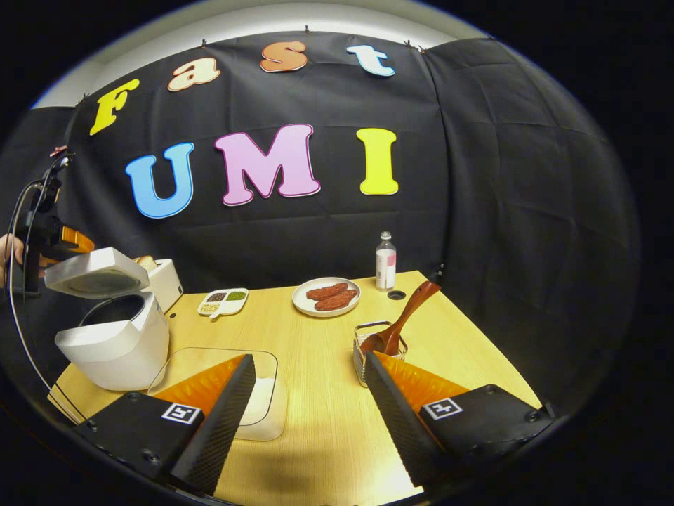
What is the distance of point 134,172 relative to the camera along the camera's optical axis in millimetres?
559

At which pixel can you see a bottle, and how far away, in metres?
[385, 261], 0.670 metres

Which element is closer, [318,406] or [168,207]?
[318,406]

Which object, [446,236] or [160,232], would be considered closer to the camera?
[160,232]

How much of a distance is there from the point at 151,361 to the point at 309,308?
1.493ft

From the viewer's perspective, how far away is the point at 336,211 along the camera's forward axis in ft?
2.762

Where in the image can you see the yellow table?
(313, 450)

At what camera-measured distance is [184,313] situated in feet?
1.980

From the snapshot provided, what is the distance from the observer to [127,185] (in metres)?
0.565

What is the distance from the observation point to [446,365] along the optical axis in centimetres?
37.1

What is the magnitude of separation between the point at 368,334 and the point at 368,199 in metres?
0.626

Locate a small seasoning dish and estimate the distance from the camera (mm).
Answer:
[222, 301], 663 mm

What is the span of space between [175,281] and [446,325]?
0.915 meters

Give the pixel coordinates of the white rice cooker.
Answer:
(116,345)

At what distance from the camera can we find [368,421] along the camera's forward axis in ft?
0.877

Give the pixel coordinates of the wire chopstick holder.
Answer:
[361, 367]

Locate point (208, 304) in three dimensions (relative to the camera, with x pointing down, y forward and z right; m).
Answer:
(0.197, 0.643, -0.427)

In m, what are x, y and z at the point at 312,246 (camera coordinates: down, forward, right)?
(-0.029, 0.861, -0.095)

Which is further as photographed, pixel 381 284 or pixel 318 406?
pixel 381 284

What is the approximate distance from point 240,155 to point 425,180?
0.770 meters

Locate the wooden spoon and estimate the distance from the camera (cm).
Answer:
(418,299), 34.1 cm

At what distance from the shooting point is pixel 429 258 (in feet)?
3.388

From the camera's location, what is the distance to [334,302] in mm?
639
